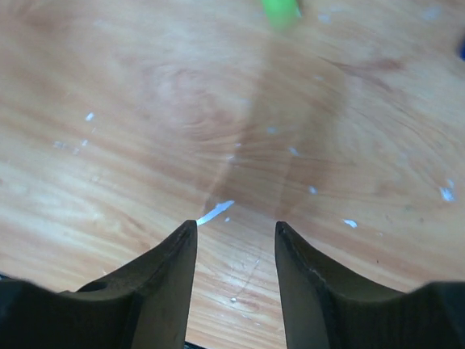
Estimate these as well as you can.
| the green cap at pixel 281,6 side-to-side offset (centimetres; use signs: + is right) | 2.2 |
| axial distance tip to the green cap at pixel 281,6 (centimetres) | 4.0 |
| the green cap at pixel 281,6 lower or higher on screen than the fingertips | higher |
